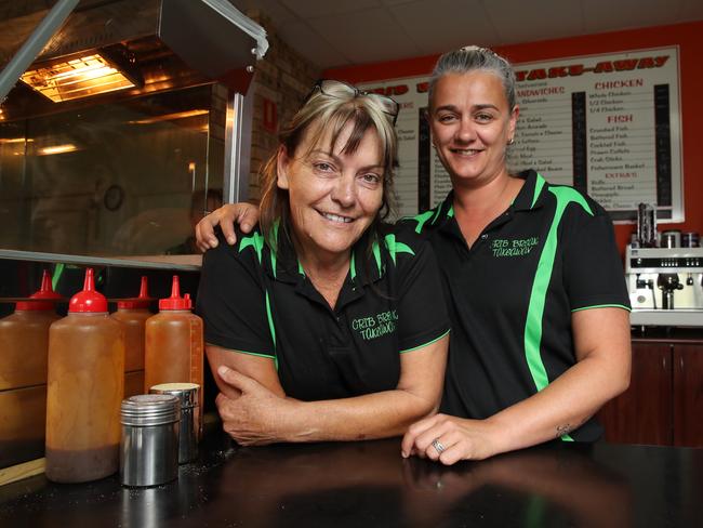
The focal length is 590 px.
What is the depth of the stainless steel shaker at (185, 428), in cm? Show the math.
Edge pixels: (159, 383), (191, 462)
Real span ≈ 13.2 cm
Apparent span = √((191 − 159)² + (462 − 383)²) = 85 px
Distance = focal length × real span / apparent span = 590 × 13.2 / 85 = 91.6 cm
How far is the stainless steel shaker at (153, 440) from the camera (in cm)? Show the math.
Edge pixels: (151, 393), (148, 487)
Real span ≈ 13.1 cm
Apparent span = √((151 − 148)² + (487 − 393)²) = 94 px
Distance = focal length × real span / apparent span = 590 × 13.1 / 94 = 82.2 cm
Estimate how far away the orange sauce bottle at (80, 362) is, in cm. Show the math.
Edge pixels: (89, 268), (81, 482)
Real span ≈ 31.2 cm
Apparent span = √((89 − 81)² + (482 − 268)²) = 214 px
Distance = focal length × real span / apparent span = 590 × 31.2 / 214 = 86.0 cm
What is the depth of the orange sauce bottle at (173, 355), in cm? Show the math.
Edge pixels: (174, 275), (198, 435)
Real span ≈ 28.5 cm
Apparent span = √((198 − 174)² + (435 − 275)²) = 162 px
Distance = focal length × real span / apparent span = 590 × 28.5 / 162 = 103.8 cm
